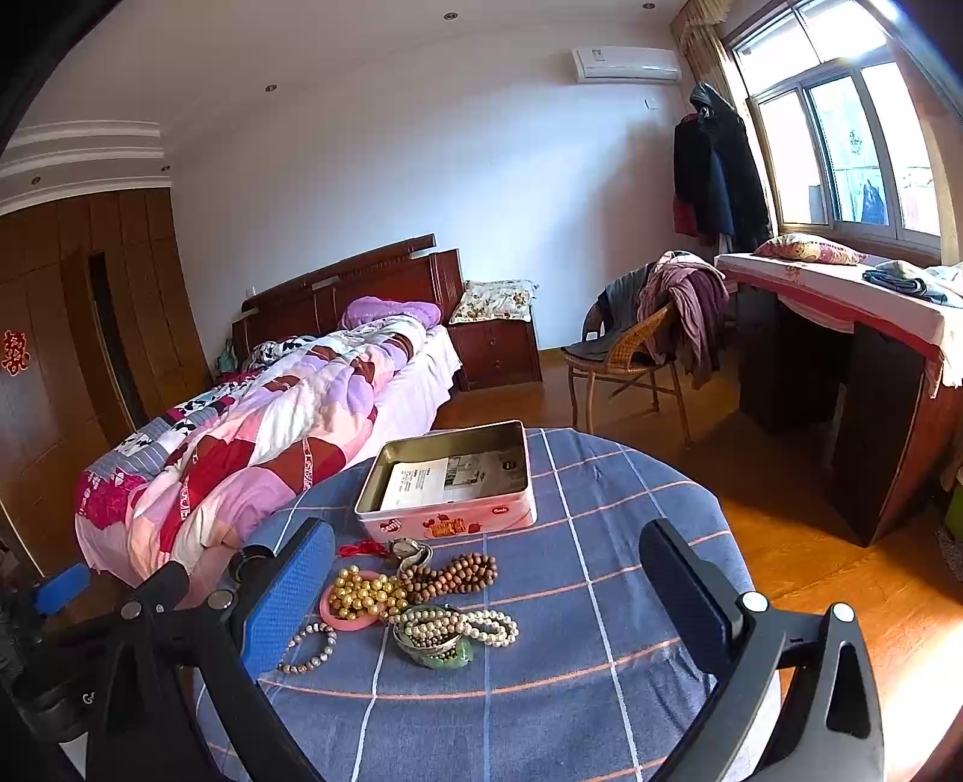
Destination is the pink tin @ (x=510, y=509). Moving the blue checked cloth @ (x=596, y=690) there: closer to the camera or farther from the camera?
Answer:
Farther
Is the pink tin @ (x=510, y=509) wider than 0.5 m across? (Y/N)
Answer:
N
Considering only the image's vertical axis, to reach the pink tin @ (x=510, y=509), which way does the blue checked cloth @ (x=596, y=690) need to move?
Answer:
Up
